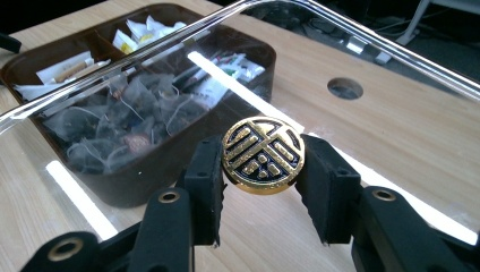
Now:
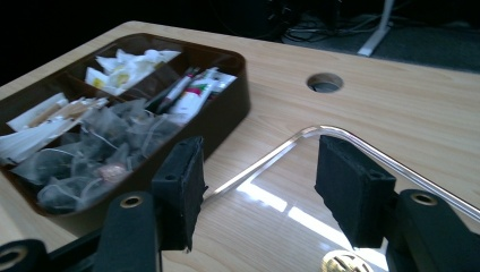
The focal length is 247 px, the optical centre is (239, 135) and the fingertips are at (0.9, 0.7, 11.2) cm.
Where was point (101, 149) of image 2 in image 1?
[127, 117]
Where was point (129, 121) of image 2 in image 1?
[156, 95]
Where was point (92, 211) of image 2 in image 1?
[117, 176]
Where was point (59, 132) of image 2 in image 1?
[87, 92]
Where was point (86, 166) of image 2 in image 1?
[112, 131]
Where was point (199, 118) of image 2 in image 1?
[224, 105]
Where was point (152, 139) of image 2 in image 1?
[176, 117]
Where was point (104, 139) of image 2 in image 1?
[132, 108]
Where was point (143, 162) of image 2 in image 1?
[167, 139]
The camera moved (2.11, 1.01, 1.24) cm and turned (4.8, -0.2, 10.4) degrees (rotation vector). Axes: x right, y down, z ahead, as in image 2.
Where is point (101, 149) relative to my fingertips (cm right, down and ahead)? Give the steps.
In image 1: (127, 117)
Lens distortion: small
Corrected for the turn = (127, 117) rotated by (-4.8, 0.2, -10.4) degrees = (128, 158)
Shift in x = 128 - 101 = 27 px
Pixels from centre = 128 - 239 = -111 px
Depth = (focal length × move right - pixels from centre × move ahead) / shift = (247 × 2.11 - (-111) × 1.24) / 27 = (521.17 - (-137.64)) / 27 = 658.81 / 27 = 24.4 cm
Right of the camera ≈ -13.8 cm
Down from the camera ≈ 1.3 cm
From the fingertips = (right, down, depth) - fingertips = (-13.8, 1.3, 24.4) - (0.9, 0.7, 11.2) = (-14.7, 0.6, 13.2) cm
Between the fingers? no
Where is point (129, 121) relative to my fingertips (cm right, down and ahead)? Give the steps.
In image 1: (156, 95)
Lens distortion: small
Corrected for the turn = (156, 95) rotated by (-4.8, 0.2, -10.4) degrees = (154, 131)
Shift in x = 154 - 129 = 25 px
Pixels from centre = 154 - 239 = -85 px
Depth = (focal length × move right - pixels from centre × move ahead) / shift = (247 × 2.11 - (-85) × 1.24) / 25 = (521.17 - (-105.4)) / 25 = 626.57 / 25 = 25.1 cm
Right of the camera = (x - centre x) × depth / focal length = (129 - 239) × 25.1 / 247 = -11.2 cm
Down from the camera = (y - centre y) × depth / focal length = (121 - 135) × 25.1 / 247 = -1.4 cm
From the fingertips = (right, down, depth) - fingertips = (-11.2, -1.4, 25.1) - (0.9, 0.7, 11.2) = (-12.1, -2.1, 13.9) cm
Between the fingers? no
